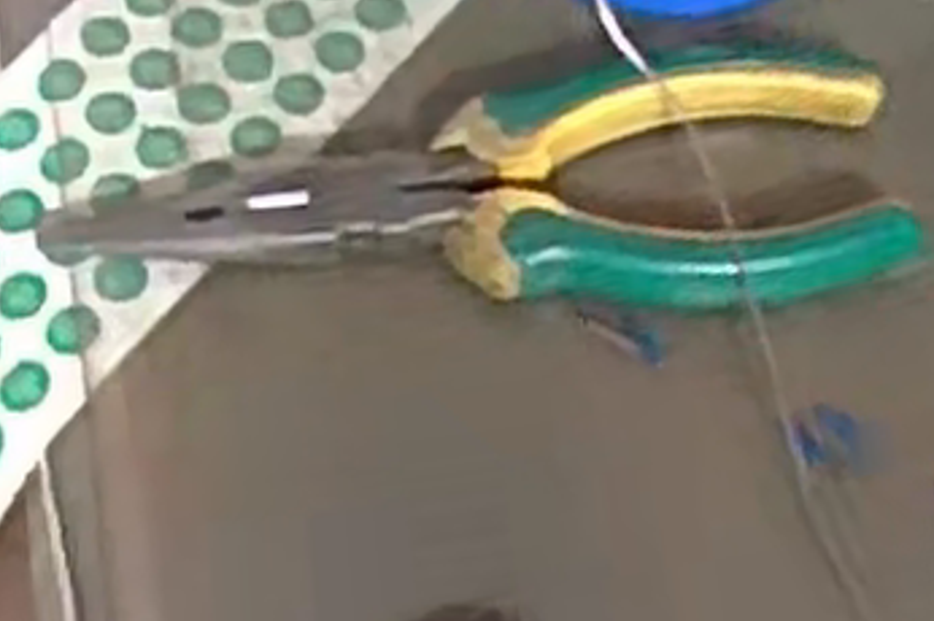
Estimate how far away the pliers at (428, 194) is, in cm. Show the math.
Opposite edges: (38, 233), (924, 233)
Real size parallel to the image plane ≈ 16.4 cm
Size in the image = 924 - 38 = 886 px
Focal length ≈ 1960 px
Depth = focal length * real size / size in the image = 1960 * 16.4 / 886 = 36.3 cm
